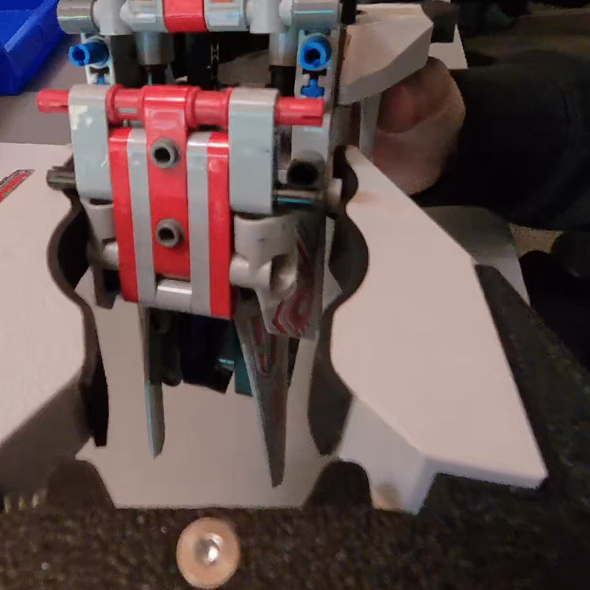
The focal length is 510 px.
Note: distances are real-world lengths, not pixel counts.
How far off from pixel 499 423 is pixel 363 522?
2.6 centimetres

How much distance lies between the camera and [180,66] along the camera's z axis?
4.18 inches

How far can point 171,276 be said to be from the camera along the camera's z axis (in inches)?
4.33

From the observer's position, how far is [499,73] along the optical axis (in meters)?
0.28

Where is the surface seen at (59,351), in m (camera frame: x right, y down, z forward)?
(-0.035, 0.008, 0.073)

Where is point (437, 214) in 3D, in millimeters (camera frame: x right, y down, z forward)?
(91, -59, 359)

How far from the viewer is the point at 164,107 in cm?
9.1

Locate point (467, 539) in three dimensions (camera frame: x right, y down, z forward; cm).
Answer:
(1.6, 2.4, 6.2)

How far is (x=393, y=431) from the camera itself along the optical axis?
2.84 inches

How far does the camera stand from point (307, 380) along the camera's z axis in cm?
29.1

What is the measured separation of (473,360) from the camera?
0.272ft

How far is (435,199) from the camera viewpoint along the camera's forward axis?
31.4 cm

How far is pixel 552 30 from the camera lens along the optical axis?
1.78 metres
